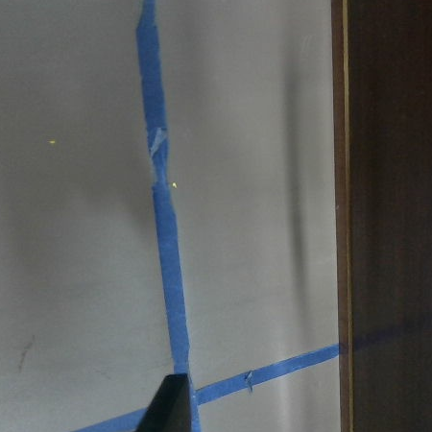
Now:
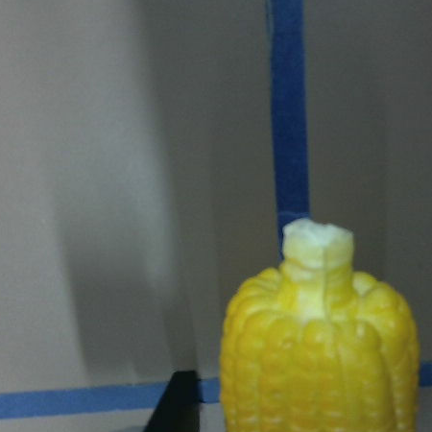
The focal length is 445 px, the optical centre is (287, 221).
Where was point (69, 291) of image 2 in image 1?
out of view
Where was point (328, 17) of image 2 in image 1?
out of view
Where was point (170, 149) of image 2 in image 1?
out of view
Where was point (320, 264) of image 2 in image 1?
out of view
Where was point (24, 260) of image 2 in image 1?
out of view
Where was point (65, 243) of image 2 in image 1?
out of view
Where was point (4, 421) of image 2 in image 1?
out of view
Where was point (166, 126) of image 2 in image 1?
out of view
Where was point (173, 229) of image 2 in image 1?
out of view
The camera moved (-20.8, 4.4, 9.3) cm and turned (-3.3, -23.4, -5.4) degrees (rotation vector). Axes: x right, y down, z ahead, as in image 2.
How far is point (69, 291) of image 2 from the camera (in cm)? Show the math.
Match in image 1: out of view, so can't triangulate
Depth by eye: about 13.9 cm
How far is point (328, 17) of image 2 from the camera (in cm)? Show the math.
Match in image 1: out of view, so can't triangulate
Depth by eye: about 12.2 cm
